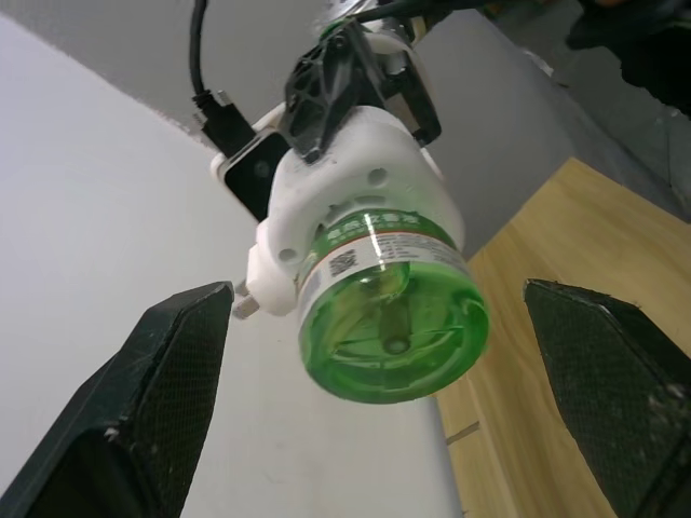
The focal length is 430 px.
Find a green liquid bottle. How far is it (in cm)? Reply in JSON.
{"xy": [392, 312], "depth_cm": 10.0}
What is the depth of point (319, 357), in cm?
10.3
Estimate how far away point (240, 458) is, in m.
0.300
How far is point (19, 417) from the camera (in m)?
0.241
